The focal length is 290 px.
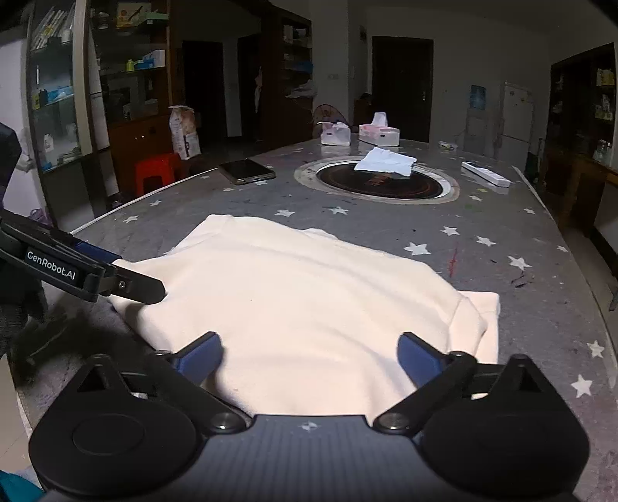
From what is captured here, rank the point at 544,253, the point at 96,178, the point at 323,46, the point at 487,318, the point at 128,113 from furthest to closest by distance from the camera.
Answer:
the point at 323,46
the point at 128,113
the point at 96,178
the point at 544,253
the point at 487,318

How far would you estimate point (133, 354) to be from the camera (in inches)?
6.39

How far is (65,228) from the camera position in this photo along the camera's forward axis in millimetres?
1343

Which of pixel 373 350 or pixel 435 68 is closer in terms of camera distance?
pixel 373 350

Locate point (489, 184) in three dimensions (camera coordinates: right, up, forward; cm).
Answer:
(38.1, 17.5, 50.1)

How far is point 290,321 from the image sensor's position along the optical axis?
6.43 inches

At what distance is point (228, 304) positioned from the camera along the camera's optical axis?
17.5 centimetres

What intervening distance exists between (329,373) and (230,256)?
0.411 ft

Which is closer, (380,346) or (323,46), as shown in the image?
(380,346)

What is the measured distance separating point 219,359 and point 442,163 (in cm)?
70.8

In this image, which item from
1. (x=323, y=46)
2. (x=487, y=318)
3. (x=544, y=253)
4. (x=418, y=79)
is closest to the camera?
(x=487, y=318)

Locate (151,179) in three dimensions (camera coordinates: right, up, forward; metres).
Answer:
(-1.116, 0.625, 1.746)

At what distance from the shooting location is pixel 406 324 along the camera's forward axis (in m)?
0.157

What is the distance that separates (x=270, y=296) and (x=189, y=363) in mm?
89

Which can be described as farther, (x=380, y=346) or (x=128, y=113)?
(x=128, y=113)

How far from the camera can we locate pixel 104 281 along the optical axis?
12.7 cm

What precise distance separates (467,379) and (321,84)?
4.544 m

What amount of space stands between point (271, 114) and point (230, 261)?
154.23 inches

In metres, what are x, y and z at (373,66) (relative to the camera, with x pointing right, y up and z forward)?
(1.083, 3.376, 3.857)

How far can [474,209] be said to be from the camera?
1.231 ft

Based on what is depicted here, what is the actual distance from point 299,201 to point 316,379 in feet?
0.971

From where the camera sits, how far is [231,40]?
3666 millimetres

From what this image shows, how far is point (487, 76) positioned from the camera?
305.7 centimetres
